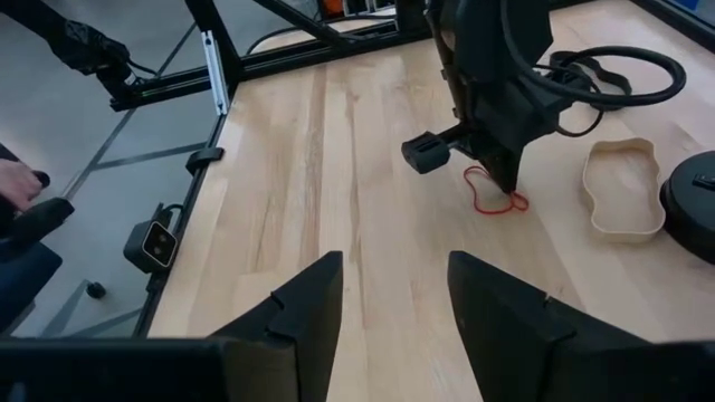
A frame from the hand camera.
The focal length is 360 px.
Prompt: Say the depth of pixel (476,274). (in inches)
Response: about 3.4in

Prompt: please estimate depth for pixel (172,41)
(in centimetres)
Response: about 315.6cm

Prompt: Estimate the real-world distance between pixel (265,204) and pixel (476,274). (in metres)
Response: about 0.405m

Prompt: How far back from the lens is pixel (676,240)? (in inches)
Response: about 12.5in

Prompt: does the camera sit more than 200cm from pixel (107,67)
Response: no

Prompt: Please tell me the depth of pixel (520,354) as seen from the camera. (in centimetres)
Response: about 6.7cm

